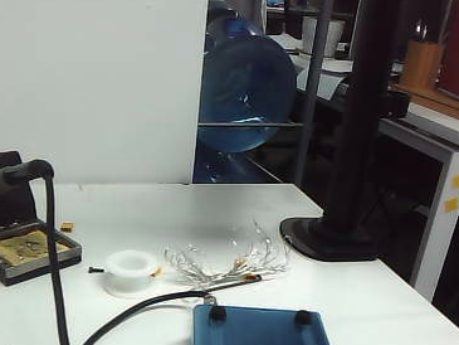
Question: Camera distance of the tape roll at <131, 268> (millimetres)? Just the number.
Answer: 490

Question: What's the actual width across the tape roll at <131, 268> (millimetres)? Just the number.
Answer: 39

